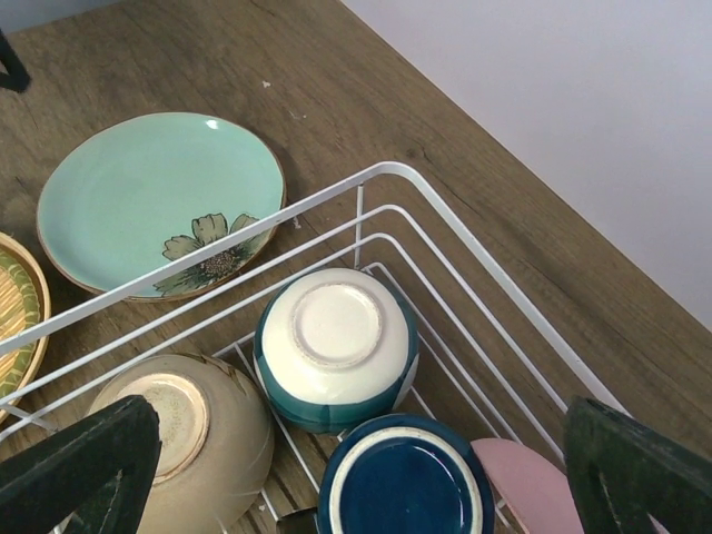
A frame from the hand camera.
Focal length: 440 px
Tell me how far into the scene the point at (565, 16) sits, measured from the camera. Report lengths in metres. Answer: 0.344
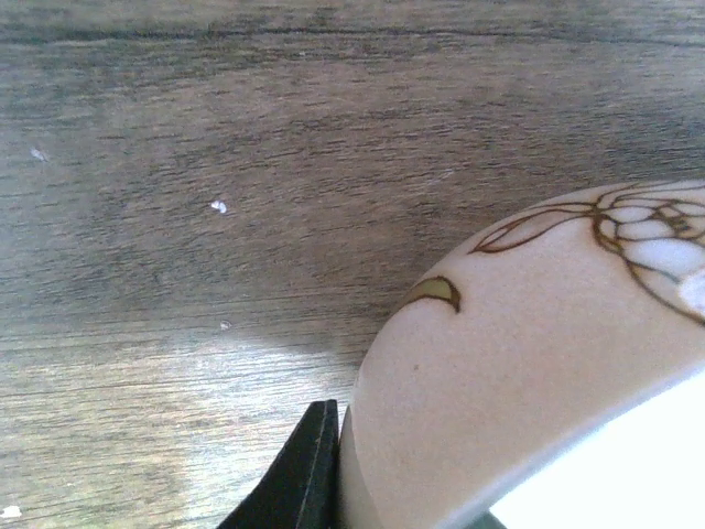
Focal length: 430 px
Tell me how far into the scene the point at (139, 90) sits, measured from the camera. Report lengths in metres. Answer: 0.071
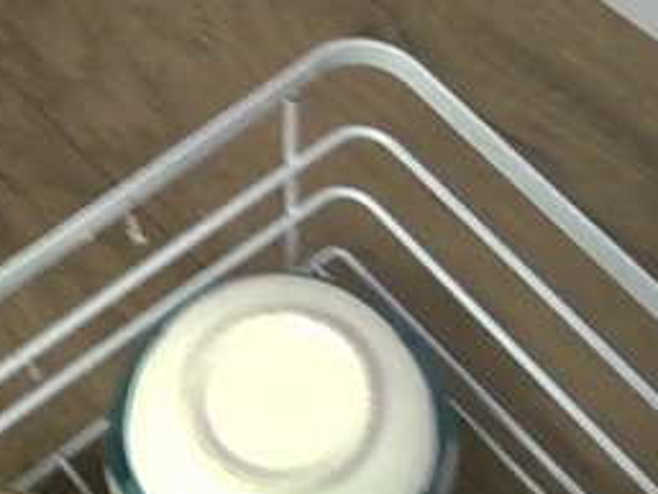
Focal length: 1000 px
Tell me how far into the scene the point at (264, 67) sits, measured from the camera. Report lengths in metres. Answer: 0.445
